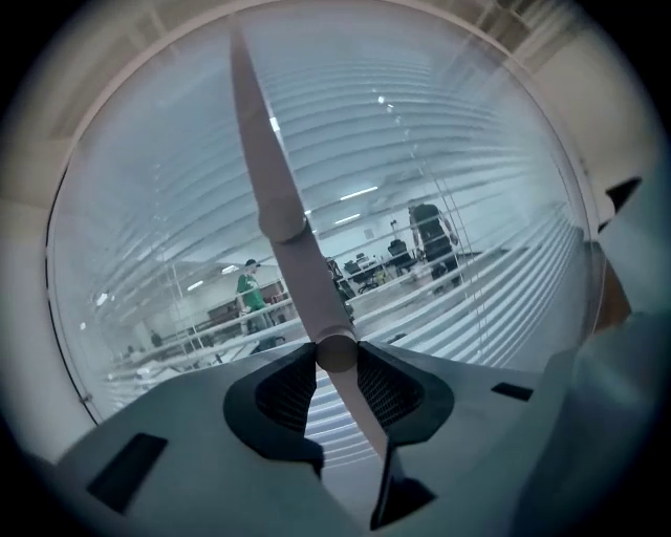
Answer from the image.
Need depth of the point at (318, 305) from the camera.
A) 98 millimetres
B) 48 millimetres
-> A
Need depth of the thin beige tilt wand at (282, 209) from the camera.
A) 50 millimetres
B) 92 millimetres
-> B
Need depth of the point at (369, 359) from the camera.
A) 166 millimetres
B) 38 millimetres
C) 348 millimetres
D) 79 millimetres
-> D
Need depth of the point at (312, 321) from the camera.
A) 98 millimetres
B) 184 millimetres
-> A
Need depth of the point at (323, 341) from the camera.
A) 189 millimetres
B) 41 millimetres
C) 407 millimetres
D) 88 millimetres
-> D
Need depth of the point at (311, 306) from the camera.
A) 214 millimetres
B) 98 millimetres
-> B
